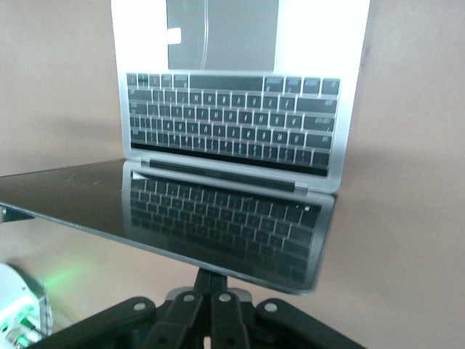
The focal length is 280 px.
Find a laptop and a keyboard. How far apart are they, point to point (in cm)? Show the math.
Laptop: at (237, 89), depth ≈ 31.7 cm
Keyboard: at (267, 121), depth ≈ 31.5 cm
Gap in the image plane ≈ 4.9 cm
Depth gap = 31.7 − 31.5 = 0.2 cm
Straight-line distance = √(gap in the image plane² + depth gap²) = √(4.9² + 0.2²) = 4.9 cm
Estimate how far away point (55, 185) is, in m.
0.246
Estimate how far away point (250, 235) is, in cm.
17.7
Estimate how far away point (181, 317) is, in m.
0.104
